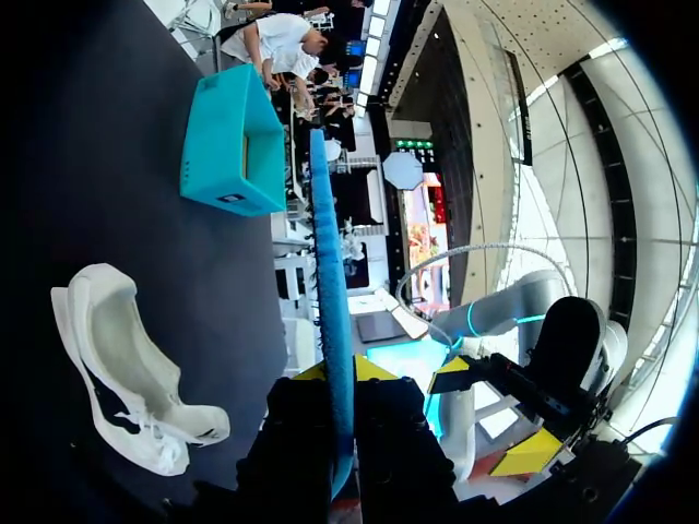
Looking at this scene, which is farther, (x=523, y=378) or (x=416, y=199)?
(x=416, y=199)

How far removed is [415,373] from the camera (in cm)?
157.2

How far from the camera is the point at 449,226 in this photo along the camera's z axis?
21.280ft

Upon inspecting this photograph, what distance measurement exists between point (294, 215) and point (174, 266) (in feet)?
7.793

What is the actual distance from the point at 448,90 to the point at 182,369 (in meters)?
7.794

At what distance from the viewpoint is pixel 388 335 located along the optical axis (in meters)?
5.997

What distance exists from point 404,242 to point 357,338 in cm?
316.6

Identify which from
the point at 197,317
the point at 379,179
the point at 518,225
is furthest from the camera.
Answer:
the point at 379,179

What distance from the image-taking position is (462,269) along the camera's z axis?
5789 millimetres

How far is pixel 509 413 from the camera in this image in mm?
2013

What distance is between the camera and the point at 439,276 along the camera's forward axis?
6.530m

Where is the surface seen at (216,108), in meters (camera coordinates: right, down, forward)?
(-0.260, -0.316, 0.324)

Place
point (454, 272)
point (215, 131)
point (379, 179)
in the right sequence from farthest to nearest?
point (379, 179)
point (454, 272)
point (215, 131)

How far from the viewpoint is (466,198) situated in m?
5.396

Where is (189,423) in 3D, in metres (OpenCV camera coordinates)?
(-0.160, 0.158, 0.152)

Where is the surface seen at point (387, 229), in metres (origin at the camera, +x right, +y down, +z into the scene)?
(1.243, -1.174, 7.096)

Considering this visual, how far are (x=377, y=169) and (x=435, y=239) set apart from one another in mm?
2817

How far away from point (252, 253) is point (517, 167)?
19.320 ft

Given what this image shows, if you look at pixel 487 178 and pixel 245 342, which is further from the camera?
pixel 487 178

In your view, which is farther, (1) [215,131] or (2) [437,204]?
(2) [437,204]

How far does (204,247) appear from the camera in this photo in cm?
44.2

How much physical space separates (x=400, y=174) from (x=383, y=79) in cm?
409.1

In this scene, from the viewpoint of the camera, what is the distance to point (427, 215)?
655.1 cm
